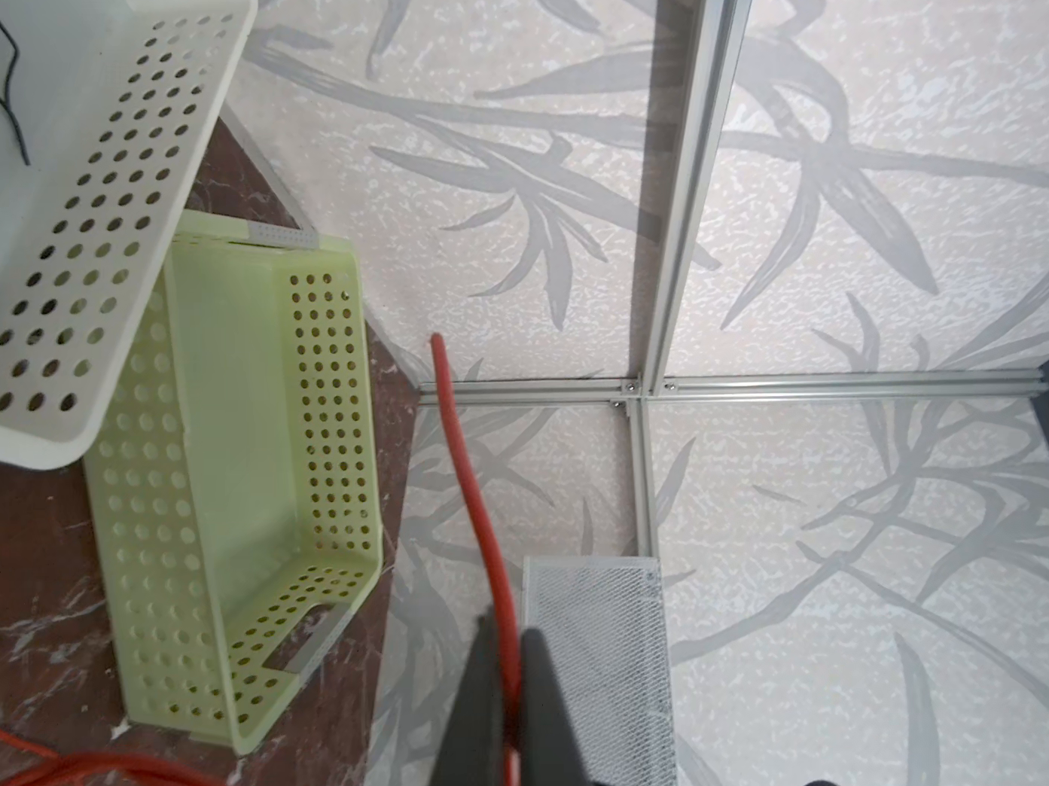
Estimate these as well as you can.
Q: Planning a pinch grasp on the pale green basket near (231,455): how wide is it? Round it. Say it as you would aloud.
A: Twenty-two centimetres.
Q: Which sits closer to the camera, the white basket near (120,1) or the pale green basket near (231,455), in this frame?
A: The white basket.
